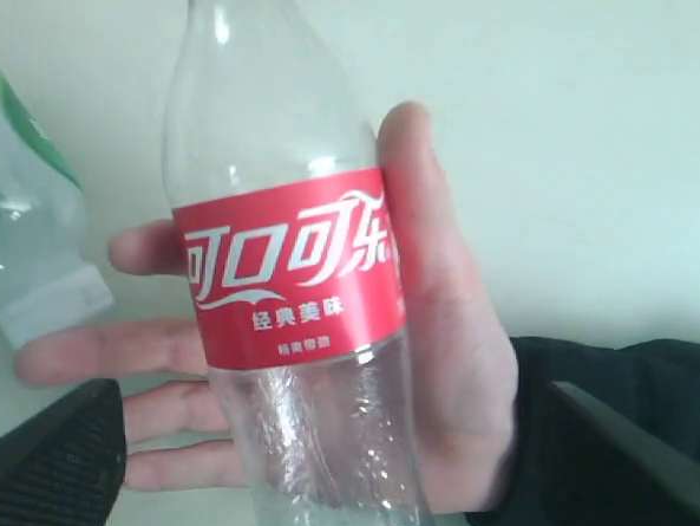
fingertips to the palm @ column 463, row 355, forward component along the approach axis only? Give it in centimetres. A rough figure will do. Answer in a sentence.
The palm @ column 463, row 355 lies ahead of the gripper tips, along the gripper axis, by 7 centimetres.
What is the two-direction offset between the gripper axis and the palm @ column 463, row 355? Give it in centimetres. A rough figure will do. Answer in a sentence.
The alignment correction needed for the palm @ column 463, row 355 in the gripper frame is 4 centimetres right and 2 centimetres down.
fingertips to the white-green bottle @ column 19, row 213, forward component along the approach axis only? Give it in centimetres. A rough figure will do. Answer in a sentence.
The white-green bottle @ column 19, row 213 lies ahead of the gripper tips, along the gripper axis, by 10 centimetres.
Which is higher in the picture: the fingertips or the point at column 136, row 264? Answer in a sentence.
The point at column 136, row 264 is higher in the picture.
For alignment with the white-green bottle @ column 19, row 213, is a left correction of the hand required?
yep
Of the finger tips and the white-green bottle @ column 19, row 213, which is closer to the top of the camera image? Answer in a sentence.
The white-green bottle @ column 19, row 213 is nearer the top of the camera image than the finger tips.
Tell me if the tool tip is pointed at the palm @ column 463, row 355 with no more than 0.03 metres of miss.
nope
